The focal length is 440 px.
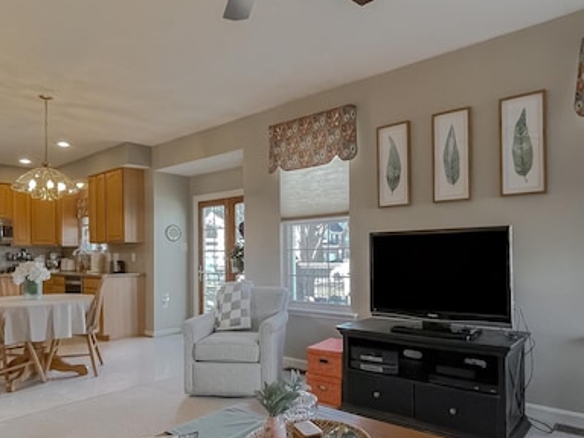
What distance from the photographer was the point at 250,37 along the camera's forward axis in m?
3.19

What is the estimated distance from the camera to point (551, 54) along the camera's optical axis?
2857 millimetres

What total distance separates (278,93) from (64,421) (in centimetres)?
320

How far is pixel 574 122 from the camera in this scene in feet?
8.99

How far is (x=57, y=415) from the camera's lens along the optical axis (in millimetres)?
3154

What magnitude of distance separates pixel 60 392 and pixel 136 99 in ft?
9.04

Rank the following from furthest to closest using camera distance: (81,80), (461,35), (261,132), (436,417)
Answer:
(261,132)
(81,80)
(461,35)
(436,417)

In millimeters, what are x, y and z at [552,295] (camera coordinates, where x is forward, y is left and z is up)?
(2763, -1730, -506)

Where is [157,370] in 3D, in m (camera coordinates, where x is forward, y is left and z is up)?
(4.33, 1.31, -1.50)

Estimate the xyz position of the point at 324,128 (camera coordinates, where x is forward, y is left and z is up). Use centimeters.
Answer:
(406, -31, 81)

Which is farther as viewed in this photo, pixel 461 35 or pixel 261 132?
pixel 261 132

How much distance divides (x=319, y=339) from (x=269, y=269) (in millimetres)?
942

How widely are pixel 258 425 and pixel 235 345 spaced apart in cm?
162

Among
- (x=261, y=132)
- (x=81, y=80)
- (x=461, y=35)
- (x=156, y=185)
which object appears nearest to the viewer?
(x=461, y=35)

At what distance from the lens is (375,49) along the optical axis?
3338mm

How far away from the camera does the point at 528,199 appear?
9.51 feet

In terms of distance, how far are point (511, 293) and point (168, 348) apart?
4.13m

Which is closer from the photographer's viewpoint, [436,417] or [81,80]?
[436,417]

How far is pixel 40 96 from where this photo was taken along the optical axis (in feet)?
14.4

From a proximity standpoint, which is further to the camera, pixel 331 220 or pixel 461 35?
pixel 331 220

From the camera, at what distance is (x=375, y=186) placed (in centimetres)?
373

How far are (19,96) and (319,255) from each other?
126 inches

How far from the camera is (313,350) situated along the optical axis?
3334 mm
